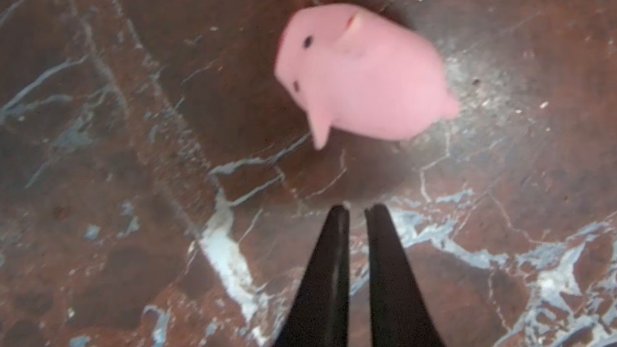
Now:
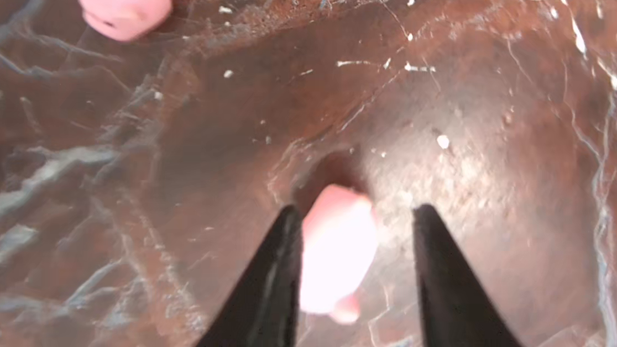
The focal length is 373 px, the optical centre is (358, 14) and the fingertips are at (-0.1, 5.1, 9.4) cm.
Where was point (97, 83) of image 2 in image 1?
out of view
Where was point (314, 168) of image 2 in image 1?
out of view
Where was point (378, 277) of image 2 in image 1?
[440, 115]
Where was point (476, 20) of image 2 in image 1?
out of view
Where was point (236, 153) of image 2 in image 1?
out of view
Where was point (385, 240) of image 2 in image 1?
[455, 68]
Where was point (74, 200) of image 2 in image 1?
out of view
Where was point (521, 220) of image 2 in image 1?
out of view
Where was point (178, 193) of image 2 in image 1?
out of view
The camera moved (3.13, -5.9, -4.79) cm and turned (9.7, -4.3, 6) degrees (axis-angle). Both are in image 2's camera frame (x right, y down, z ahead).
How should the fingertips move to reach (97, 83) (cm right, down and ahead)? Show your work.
Same point in image 1: out of view, so can't triangulate
Depth ≈ 15.9 cm
Right of the camera ≈ -11.1 cm
Down from the camera ≈ 2.7 cm
Offset = (right, down, depth) - fingertips = (-11.1, 2.7, 15.9) - (-0.1, 5.1, 9.4) = (-11.0, -2.4, 6.5) cm
Would the fingertips close on that exact spot? no
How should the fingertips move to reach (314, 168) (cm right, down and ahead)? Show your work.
Same point in image 1: out of view, so can't triangulate
Depth ≈ 16.2 cm
Right of the camera ≈ -1.9 cm
Down from the camera ≈ 6.3 cm
Offset = (right, down, depth) - fingertips = (-1.9, 6.3, 16.2) - (-0.1, 5.1, 9.4) = (-1.8, 1.2, 6.8) cm
Would the fingertips close on that exact spot? no
